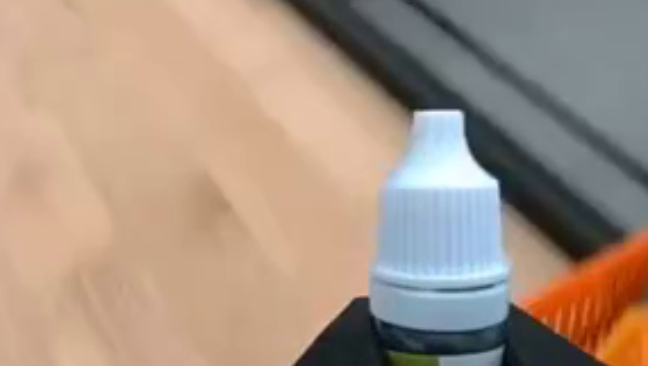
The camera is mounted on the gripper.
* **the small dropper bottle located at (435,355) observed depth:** 8.3 cm.
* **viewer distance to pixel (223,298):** 29.2 cm.
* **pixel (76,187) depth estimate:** 33.3 cm.
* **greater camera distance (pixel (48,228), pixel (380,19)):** Pixel (380,19).
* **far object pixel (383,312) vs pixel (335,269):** Pixel (335,269).
